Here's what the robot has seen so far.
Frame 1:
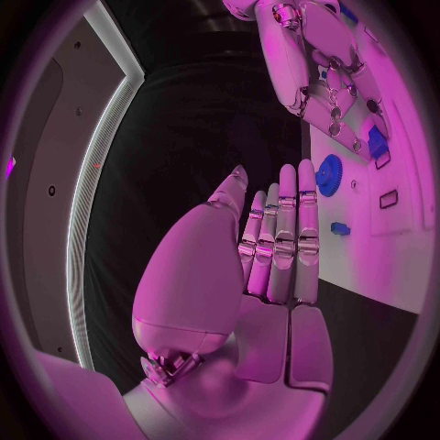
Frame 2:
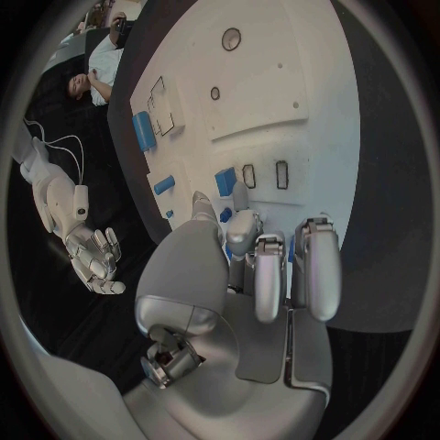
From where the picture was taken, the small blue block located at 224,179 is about 13.4 cm away.
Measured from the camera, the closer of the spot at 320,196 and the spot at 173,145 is the spot at 320,196.
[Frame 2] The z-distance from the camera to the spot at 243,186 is 14.2 cm.
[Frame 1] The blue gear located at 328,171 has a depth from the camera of 16.2 cm.
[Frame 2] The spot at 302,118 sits 8.2 cm from the camera.
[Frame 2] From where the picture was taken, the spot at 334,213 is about 10.0 cm away.
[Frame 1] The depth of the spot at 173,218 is 72.8 cm.
